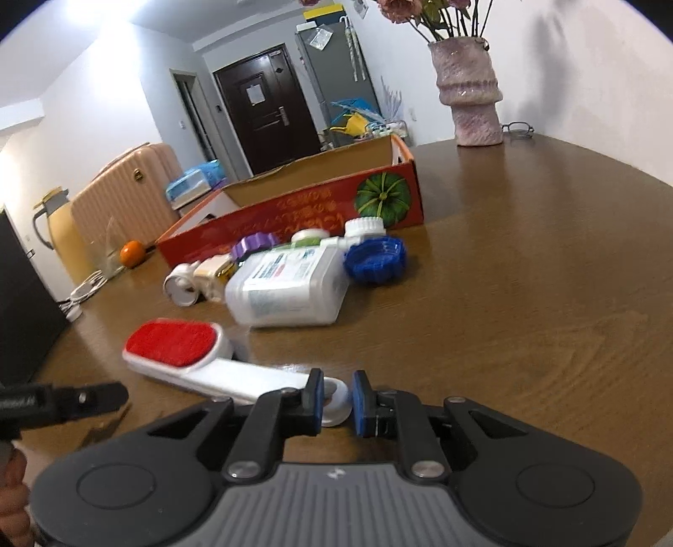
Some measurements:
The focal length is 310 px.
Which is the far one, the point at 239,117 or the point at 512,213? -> The point at 239,117.
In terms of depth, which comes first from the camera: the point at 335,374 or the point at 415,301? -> The point at 335,374.
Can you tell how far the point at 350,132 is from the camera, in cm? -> Roughly 256.5 cm.
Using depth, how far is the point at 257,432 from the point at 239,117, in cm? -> Roughly 510.2 cm.
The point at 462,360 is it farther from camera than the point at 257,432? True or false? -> True.
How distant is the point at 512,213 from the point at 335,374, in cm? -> Roughly 24.8 cm.
